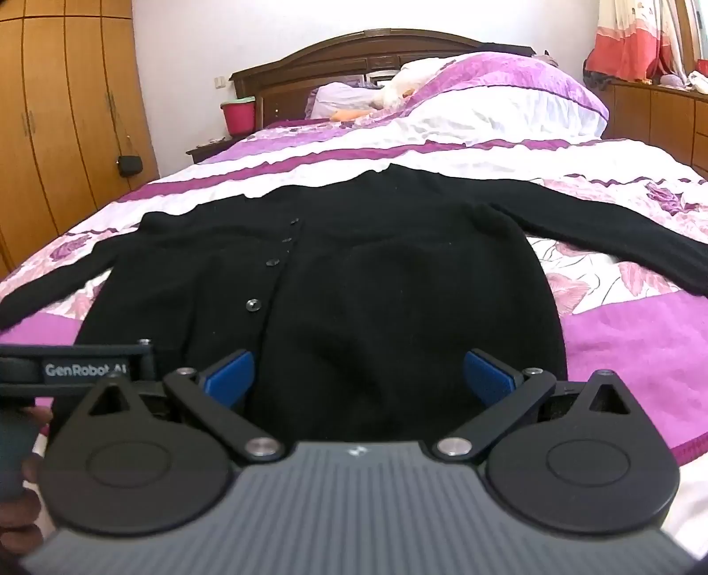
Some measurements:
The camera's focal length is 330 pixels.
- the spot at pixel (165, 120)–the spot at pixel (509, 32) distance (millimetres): 2758
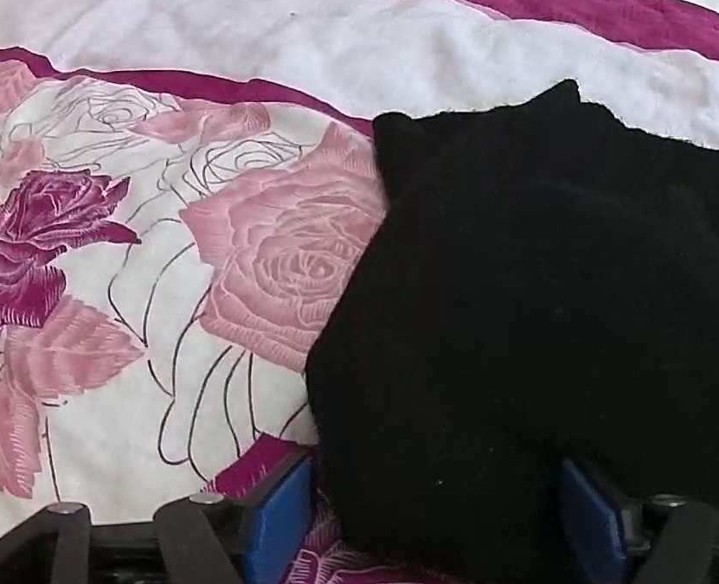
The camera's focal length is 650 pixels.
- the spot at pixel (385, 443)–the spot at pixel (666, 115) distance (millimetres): 283
